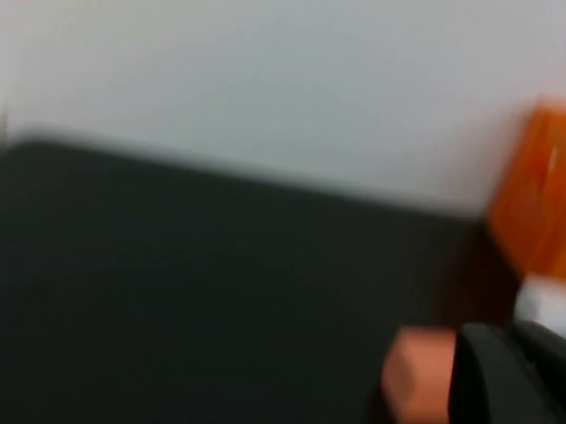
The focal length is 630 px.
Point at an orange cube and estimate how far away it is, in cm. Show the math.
Pixel: (541, 218)
Edge pixels: (541, 104), (541, 273)
Apparent size = 273 - 104 = 169 px
Physical size ≈ 16.0 cm
Depth = focal length × physical size / apparent size = 630 × 16.0 / 169 = 59.6 cm
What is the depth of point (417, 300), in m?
0.508
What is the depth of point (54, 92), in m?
0.606
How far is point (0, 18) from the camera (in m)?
0.567
